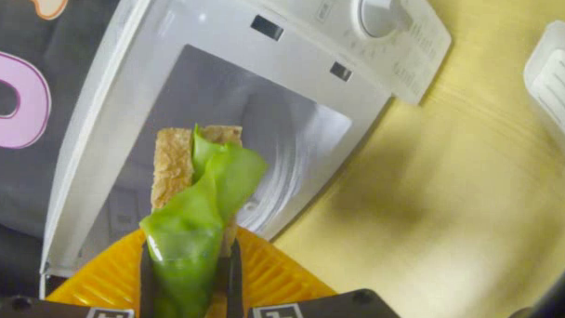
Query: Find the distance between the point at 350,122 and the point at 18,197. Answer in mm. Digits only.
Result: 802
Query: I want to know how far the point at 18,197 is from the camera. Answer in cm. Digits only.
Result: 54.4
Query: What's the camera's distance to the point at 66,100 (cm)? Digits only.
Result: 45.6
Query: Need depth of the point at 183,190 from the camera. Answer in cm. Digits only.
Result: 11.3
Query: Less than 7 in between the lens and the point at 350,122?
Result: No.
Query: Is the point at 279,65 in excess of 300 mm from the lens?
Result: No.
